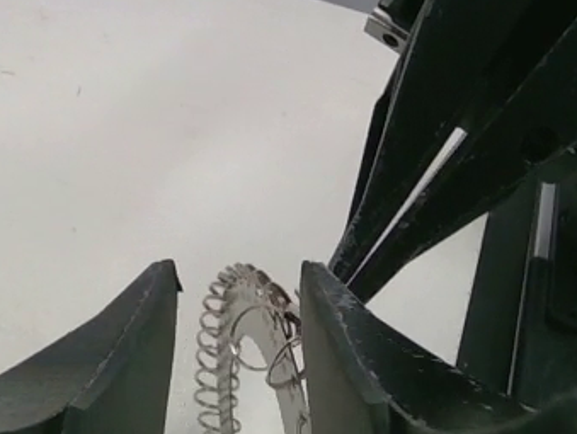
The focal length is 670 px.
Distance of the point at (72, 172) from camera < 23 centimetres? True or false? False.
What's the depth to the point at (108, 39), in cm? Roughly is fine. 62 centimetres.
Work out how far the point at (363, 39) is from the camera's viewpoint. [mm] 684 millimetres.
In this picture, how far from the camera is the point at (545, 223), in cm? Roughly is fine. 51 centimetres.
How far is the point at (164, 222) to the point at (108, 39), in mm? 247 millimetres.
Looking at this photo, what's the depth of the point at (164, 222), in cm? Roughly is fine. 46 centimetres.
